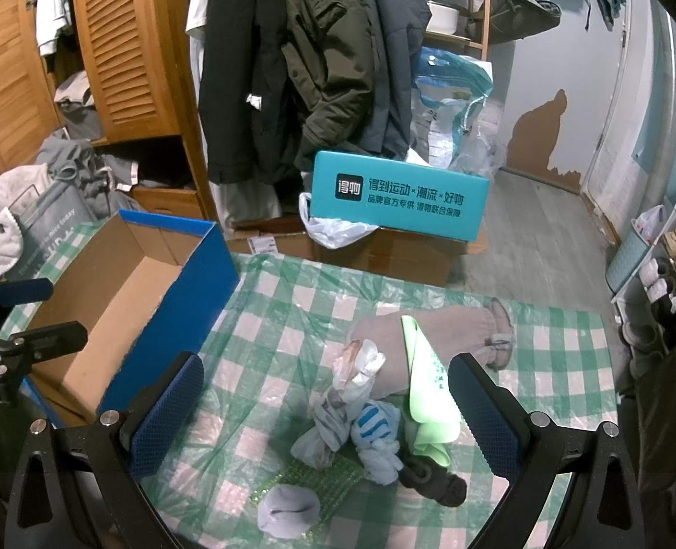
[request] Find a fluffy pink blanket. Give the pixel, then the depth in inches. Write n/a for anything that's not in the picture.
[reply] n/a
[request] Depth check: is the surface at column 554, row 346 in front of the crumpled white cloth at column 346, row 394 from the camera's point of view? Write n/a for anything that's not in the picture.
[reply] No
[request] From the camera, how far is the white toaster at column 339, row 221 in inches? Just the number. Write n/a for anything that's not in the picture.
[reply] n/a
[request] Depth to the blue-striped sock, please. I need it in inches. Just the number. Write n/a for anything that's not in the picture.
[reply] 10.2
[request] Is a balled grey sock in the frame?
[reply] Yes
